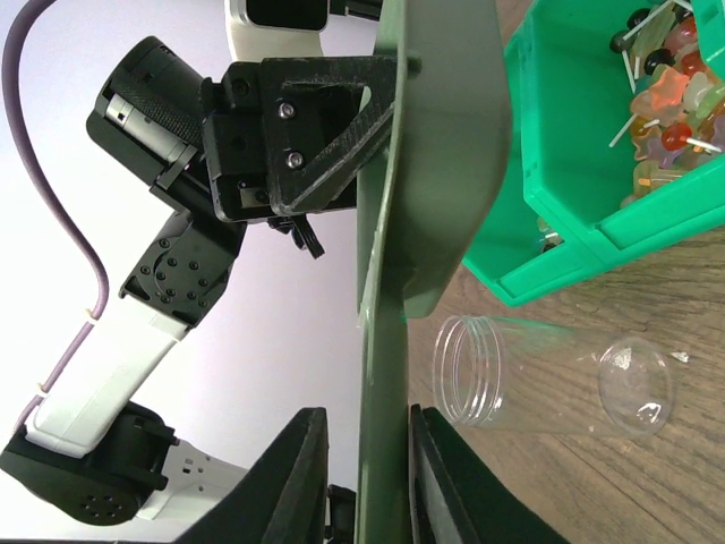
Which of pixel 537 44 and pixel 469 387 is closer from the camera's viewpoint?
pixel 469 387

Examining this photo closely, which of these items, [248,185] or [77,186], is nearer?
[248,185]

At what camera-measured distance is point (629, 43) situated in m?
0.289

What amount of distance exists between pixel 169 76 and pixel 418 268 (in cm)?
21.6

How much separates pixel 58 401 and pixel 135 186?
18.83 inches

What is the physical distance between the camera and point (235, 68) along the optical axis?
0.610ft

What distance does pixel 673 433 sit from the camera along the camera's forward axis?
9.52 inches

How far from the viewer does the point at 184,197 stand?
0.280 meters

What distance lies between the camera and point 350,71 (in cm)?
15.7

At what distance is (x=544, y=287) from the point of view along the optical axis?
12.75 inches

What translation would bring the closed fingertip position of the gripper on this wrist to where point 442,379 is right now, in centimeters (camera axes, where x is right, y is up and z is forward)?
(4.8, -3.1, 17.4)

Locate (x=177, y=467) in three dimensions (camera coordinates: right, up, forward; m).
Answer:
(-0.179, -0.192, 0.430)

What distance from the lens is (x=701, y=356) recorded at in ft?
0.760

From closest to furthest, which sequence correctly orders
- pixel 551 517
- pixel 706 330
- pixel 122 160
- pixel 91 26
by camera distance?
pixel 706 330
pixel 122 160
pixel 551 517
pixel 91 26

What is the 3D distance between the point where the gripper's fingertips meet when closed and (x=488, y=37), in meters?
0.093

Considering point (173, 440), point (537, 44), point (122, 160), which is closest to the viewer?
point (122, 160)

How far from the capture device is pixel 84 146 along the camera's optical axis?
71.1cm

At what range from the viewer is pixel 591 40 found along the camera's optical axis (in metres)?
0.300

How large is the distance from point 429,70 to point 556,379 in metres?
0.213

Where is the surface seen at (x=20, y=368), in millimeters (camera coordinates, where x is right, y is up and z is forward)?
(-558, -159, 718)

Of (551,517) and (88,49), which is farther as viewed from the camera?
(88,49)

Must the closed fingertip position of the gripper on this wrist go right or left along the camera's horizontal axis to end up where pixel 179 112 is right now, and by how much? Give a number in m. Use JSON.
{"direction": "left", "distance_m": 0.104}

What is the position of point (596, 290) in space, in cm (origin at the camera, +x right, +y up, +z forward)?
(17.1, -1.4, 31.7)

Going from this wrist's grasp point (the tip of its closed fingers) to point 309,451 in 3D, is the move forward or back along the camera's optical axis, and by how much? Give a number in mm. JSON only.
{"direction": "back", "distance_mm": 23}

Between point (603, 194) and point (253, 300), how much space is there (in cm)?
62.9

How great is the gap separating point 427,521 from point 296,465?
29 millimetres

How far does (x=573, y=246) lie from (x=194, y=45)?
0.717 metres
